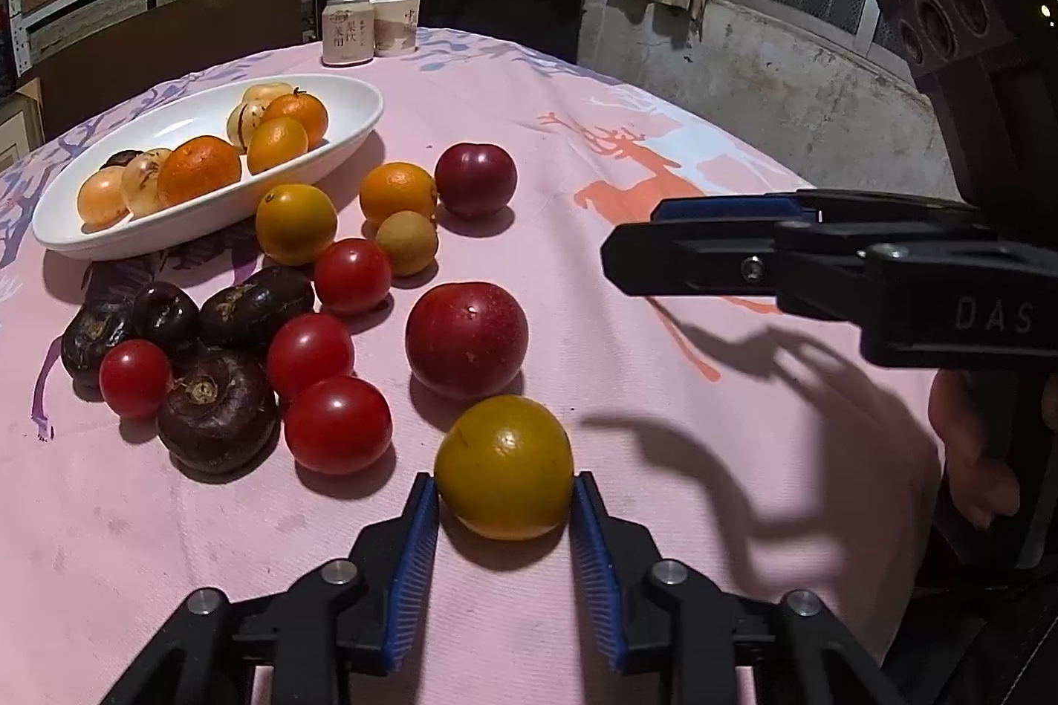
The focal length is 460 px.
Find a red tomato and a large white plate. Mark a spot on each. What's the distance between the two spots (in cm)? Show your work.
Red tomato: pixel (337, 423), depth ~ 11.6 cm
Large white plate: pixel (354, 104), depth ~ 27.8 cm
Gap in the image plane ~ 21.9 cm
Depth gap = 27.8 - 11.6 = 16.2 cm
Straight-line distance = sqrt(gap in the image plane**2 + depth gap**2) = sqrt(21.9**2 + 16.2**2) = 27.2 cm
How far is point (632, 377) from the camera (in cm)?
16.3
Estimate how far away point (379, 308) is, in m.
0.178
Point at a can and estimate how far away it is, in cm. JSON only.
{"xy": [345, 17], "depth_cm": 39.3}
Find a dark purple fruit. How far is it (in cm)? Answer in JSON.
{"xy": [218, 416], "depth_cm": 11.8}
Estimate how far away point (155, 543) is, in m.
0.104
